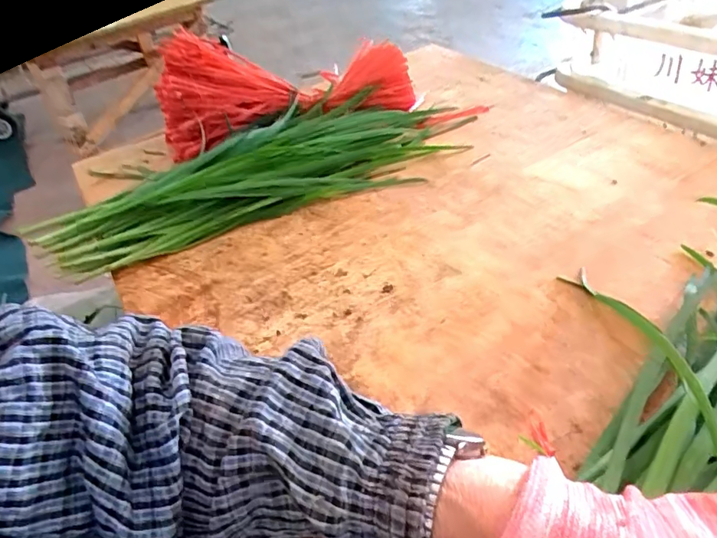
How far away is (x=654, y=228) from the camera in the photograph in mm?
476

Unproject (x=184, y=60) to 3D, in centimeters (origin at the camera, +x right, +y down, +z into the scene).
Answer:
(-20.4, -24.5, 61.2)

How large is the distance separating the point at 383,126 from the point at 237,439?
0.476 meters

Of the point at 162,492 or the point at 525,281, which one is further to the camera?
the point at 525,281

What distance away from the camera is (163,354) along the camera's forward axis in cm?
25.3

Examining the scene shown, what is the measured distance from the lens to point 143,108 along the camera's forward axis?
58.24 inches

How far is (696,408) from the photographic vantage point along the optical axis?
0.260m

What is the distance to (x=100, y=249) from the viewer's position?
500 millimetres

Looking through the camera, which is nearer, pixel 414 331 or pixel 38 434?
pixel 38 434

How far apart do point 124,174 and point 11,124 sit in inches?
60.76

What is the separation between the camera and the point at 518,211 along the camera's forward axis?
50.2 cm

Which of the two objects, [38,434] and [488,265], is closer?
[38,434]

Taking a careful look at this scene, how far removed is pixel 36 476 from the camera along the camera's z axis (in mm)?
209

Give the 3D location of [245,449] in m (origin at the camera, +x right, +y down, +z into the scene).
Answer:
(-0.047, 0.075, 0.216)

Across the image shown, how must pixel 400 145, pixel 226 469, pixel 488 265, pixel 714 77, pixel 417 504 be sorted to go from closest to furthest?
pixel 417 504, pixel 226 469, pixel 488 265, pixel 400 145, pixel 714 77

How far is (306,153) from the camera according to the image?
0.576m

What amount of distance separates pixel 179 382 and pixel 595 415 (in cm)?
25.7

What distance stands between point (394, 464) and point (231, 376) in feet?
0.281

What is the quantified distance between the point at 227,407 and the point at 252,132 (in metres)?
0.431

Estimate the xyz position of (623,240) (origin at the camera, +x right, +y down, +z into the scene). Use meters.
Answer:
(0.238, -0.026, 0.470)

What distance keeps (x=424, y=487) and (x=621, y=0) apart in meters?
0.925

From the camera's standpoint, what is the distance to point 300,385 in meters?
0.234

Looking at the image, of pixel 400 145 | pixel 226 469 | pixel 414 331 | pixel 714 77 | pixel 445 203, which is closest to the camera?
pixel 226 469
